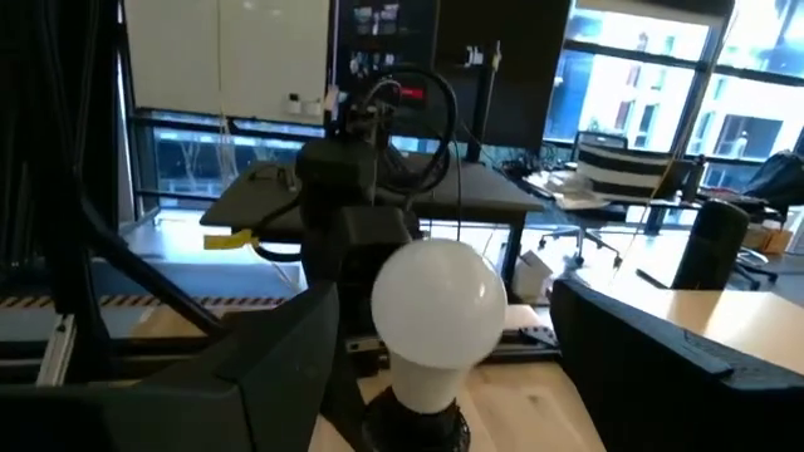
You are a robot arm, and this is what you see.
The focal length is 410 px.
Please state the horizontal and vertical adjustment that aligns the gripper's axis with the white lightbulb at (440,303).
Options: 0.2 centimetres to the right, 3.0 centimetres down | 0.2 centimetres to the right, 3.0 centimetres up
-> 0.2 centimetres to the right, 3.0 centimetres down
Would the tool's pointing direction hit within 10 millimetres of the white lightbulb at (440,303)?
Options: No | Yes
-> No
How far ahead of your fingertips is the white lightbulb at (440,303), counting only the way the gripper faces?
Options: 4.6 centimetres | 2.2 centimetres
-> 4.6 centimetres
